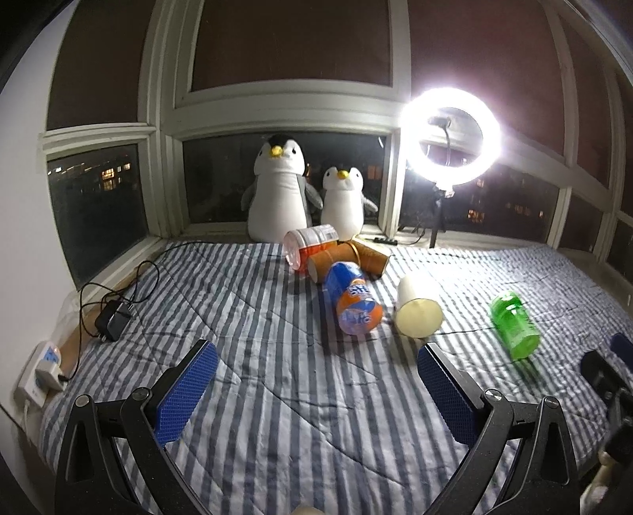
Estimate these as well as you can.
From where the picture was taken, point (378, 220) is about 0.738 metres away.
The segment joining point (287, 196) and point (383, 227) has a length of 0.317 metres.
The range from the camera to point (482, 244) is 0.729 metres.
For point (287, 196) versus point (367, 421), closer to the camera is point (367, 421).
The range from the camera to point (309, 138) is 0.616 metres.
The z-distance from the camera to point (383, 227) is 0.723 metres.
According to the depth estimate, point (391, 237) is 0.712 metres from the camera.
